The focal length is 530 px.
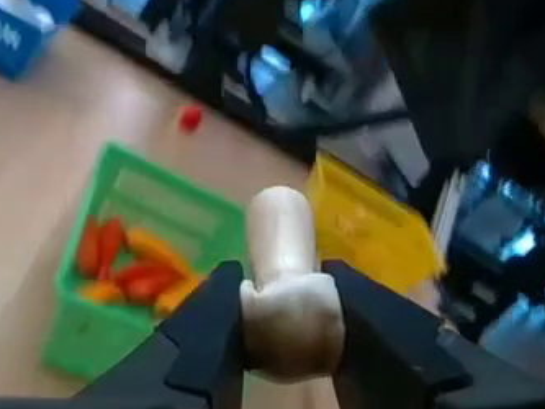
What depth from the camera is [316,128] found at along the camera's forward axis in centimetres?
74.0

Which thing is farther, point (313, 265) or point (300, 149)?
point (300, 149)

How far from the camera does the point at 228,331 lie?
0.075m

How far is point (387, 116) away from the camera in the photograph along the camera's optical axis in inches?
28.88

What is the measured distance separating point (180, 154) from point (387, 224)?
0.874 feet

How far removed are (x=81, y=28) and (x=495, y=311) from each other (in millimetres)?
731

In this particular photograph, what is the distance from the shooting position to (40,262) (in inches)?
11.61

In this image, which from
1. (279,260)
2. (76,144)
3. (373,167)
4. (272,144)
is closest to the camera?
(279,260)

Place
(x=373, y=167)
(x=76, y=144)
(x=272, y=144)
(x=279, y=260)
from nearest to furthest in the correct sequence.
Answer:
1. (x=279, y=260)
2. (x=76, y=144)
3. (x=272, y=144)
4. (x=373, y=167)

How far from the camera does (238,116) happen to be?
2.314ft

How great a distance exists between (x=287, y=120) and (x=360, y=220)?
267mm

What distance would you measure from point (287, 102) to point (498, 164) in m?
0.513

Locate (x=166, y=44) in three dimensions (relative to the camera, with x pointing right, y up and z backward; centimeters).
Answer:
(-14.8, 22.1, -72.3)

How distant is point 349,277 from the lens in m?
0.096

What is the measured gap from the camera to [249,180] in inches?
22.92

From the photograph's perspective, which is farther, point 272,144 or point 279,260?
point 272,144

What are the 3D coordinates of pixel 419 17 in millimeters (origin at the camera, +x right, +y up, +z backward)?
(55, 71, -204)

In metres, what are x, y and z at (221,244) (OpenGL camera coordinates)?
(-0.035, -0.027, -0.359)

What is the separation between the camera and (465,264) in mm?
819

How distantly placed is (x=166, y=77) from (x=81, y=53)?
4.88 inches

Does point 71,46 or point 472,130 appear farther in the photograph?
point 71,46

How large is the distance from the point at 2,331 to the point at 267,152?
47.6cm

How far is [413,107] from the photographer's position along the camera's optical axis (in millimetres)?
190
